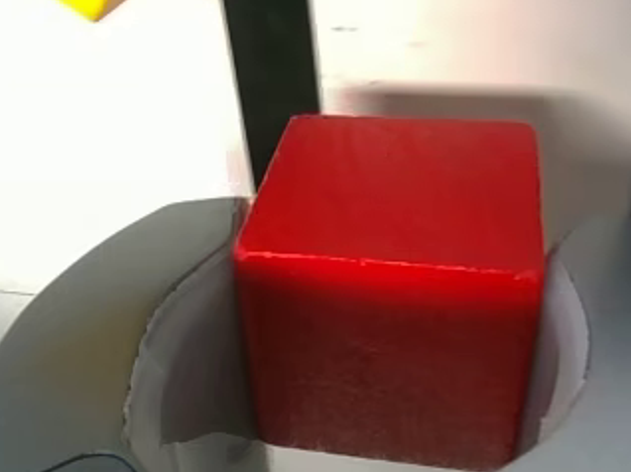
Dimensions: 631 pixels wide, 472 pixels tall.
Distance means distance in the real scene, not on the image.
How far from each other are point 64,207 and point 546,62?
11.9 centimetres

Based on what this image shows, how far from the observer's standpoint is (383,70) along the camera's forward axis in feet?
0.508

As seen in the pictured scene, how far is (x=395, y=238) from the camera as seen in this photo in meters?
0.104

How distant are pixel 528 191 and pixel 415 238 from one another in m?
0.020

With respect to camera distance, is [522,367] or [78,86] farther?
[78,86]

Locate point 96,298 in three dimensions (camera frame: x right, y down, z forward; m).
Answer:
(-0.027, 0.008, 0.094)

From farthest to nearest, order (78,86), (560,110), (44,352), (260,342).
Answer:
1. (78,86)
2. (560,110)
3. (260,342)
4. (44,352)

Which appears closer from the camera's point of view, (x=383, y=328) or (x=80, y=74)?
(x=383, y=328)

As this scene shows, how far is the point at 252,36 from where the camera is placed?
15.7cm

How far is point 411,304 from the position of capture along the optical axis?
0.333 ft

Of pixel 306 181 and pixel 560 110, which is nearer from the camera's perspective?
pixel 306 181

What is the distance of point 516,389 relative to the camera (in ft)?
0.347

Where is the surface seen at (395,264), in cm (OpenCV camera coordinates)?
(1.0, 0.4, 9.9)

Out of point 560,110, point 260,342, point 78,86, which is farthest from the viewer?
point 78,86

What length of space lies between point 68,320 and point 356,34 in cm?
8.7

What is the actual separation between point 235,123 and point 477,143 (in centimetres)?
6.4

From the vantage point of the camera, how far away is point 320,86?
16.0cm

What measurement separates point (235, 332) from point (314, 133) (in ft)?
0.121

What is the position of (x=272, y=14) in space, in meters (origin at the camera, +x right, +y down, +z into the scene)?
(-0.009, -0.043, 0.153)

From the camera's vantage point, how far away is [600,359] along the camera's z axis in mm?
78

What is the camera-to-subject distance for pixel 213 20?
6.18 inches

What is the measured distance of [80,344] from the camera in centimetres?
8.7
